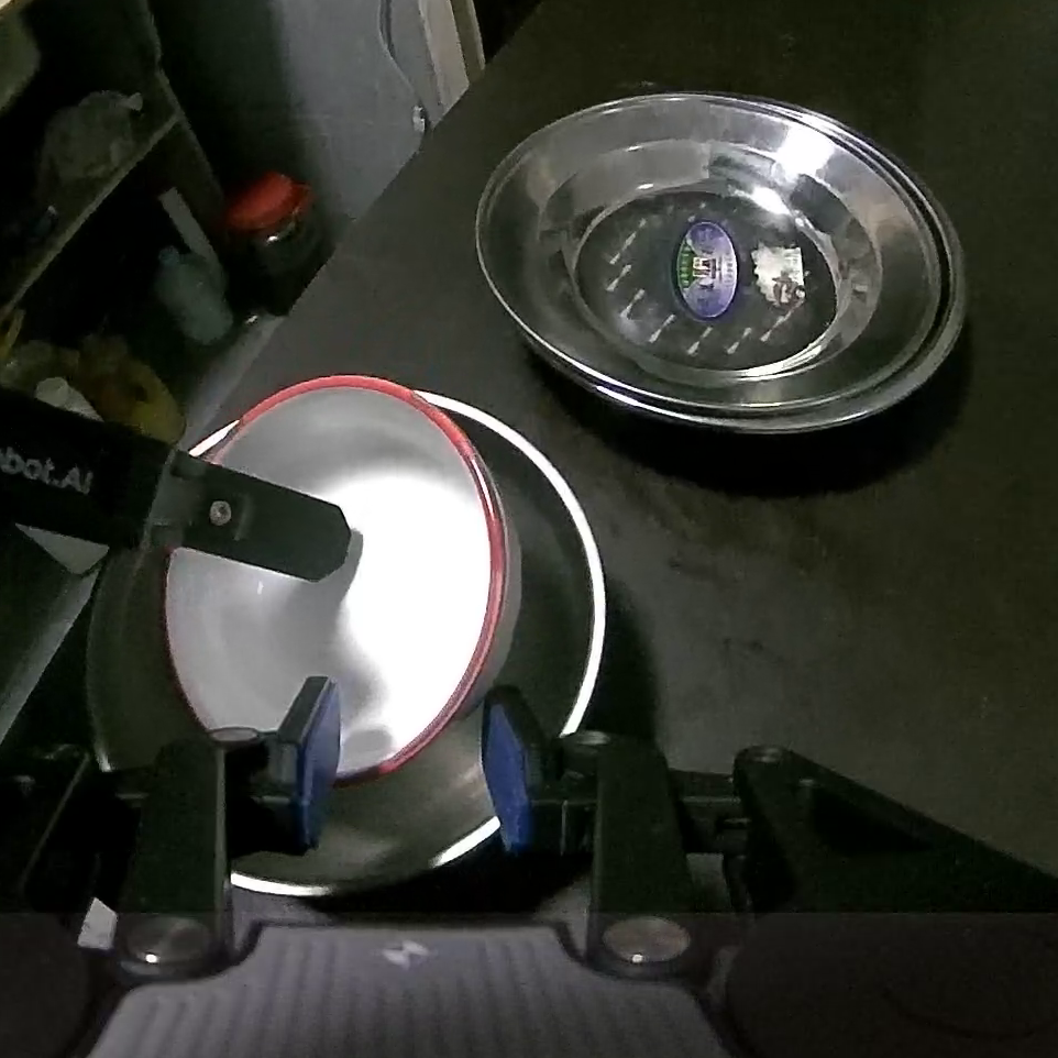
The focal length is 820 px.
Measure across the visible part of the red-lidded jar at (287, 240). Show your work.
Real size: about 15.4 cm
Edge pixels: (233, 256), (321, 230)
Apparent size = sqrt((321 - 233)^2 + (256 - 230)^2) = 92 px
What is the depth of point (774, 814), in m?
0.073
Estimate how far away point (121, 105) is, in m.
1.087
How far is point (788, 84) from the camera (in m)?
0.326
